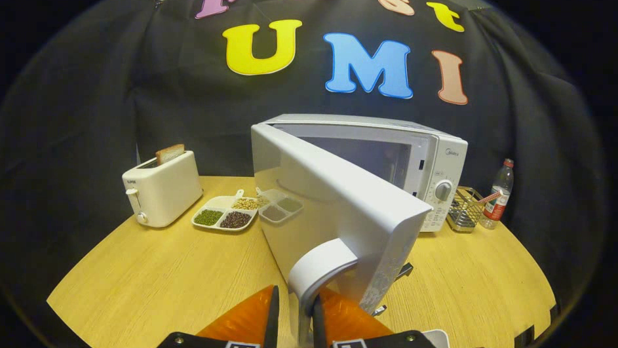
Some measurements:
Operator: Determine whether point (227, 286) is positioned farther from the camera than point (369, 260).
Robot: Yep.
Operator: Which of the two, point (406, 312) or point (216, 129), is further from the camera?
Robot: Between point (406, 312) and point (216, 129), the one lying at greater depth is point (216, 129).
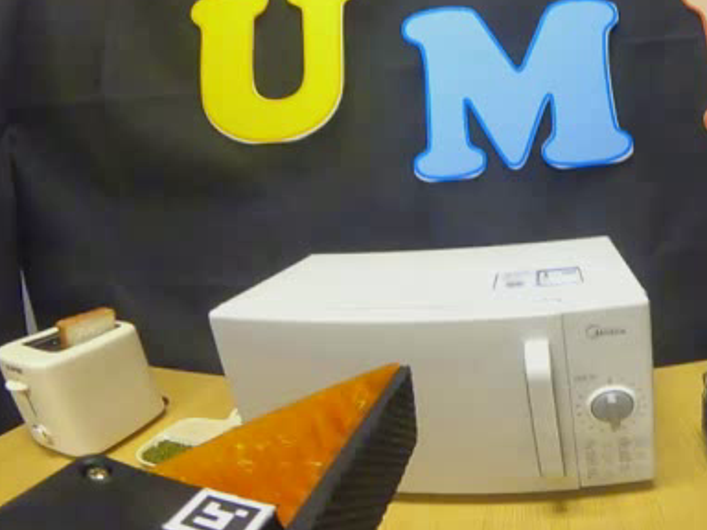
Operator: Determine whether point (247, 157) is positioned farther from the camera than the microwave at (446, 359).
Robot: Yep.
Operator: Which of the two, point (440, 311) or point (650, 229), is further from the camera?
Robot: Between point (440, 311) and point (650, 229), the one lying at greater depth is point (650, 229).
